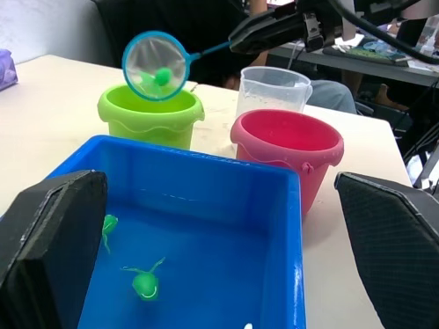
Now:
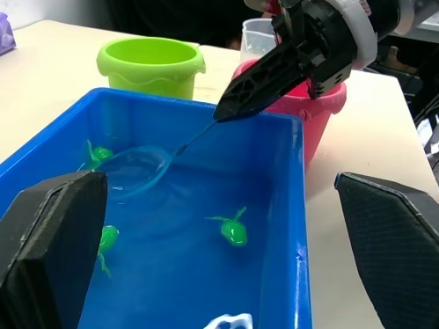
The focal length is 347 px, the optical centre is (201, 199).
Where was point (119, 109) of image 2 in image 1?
[119, 157]
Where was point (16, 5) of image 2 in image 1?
[20, 41]
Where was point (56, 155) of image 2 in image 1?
hidden
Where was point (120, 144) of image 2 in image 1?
[118, 190]
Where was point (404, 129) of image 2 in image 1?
[397, 175]
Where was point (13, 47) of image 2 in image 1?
[15, 81]
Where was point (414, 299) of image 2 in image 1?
on the gripper
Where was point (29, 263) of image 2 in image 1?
on the gripper
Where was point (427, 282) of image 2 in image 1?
on the gripper
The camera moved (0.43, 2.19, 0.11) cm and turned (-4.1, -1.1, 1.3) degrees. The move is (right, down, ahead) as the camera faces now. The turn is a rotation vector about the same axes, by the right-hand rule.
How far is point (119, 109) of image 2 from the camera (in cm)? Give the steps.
Match in image 1: (119, 157)
Lens distortion: small
Corrected for the turn = (119, 157) rotated by (4.1, 1.1, -1.3) degrees = (124, 134)
Shift in y = 134 − 109 = 25 px
Pixels from centre = 134 − 199 = -65 px
Depth = (focal length × move down − pixels from centre × move ahead) / shift = (347 × 2.19 − (-65) × 0.11) / 25 = (759.93 − (-7.15)) / 25 = 767.08 / 25 = 30.7 cm
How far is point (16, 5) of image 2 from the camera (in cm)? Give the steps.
Match in image 1: (20, 41)
Lens distortion: small
Corrected for the turn = (20, 41) rotated by (4.1, 1.1, -1.3) degrees = (18, 16)
Shift in y = 16 − 5 = 11 px
Pixels from centre = 16 − 199 = -183 px
Depth = (focal length × move down − pixels from centre × move ahead) / shift = (347 × 2.19 − (-183) × 0.11) / 11 = (759.93 − (-20.13)) / 11 = 780.06 / 11 = 70.9 cm
